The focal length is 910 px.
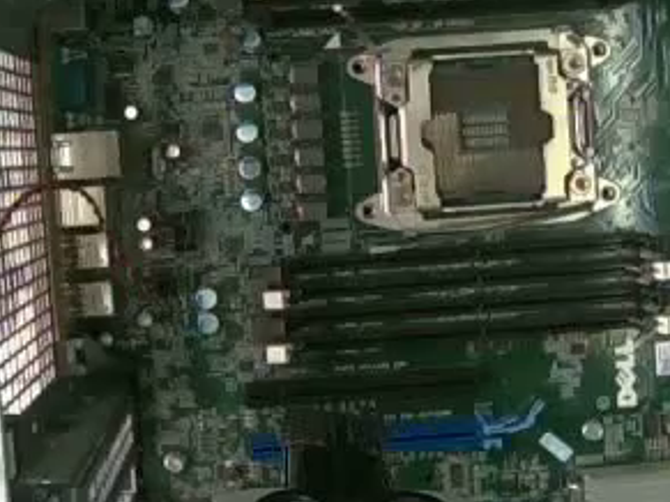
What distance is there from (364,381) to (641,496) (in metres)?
0.118

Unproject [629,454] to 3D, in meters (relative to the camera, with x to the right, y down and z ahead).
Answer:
(0.117, 0.080, 0.375)

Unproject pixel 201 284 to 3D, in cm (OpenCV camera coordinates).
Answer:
(-5.3, 1.3, 35.6)

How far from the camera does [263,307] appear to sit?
13.56 inches

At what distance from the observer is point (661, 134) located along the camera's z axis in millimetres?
361

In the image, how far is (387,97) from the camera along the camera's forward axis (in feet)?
1.147

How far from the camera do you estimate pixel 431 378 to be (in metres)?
0.361

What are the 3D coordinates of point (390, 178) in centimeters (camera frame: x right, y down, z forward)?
(2.1, -2.9, 35.3)

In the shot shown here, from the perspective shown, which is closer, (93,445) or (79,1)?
(93,445)

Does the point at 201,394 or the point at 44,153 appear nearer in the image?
the point at 44,153

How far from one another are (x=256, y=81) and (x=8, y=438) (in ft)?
0.591

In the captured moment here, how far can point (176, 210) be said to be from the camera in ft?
1.157

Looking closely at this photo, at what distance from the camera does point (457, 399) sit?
36.6 cm

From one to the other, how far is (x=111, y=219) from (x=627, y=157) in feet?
0.661

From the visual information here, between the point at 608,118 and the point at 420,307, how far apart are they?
0.344ft

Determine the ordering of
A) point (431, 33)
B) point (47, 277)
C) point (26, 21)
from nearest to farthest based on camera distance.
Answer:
point (26, 21)
point (47, 277)
point (431, 33)

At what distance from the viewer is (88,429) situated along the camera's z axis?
297 mm

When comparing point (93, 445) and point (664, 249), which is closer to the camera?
point (93, 445)

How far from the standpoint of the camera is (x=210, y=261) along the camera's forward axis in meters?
0.355

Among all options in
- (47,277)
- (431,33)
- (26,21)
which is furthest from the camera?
(431,33)

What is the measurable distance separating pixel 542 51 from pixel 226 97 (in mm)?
124

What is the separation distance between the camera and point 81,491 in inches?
10.22

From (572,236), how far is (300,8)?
0.139 m
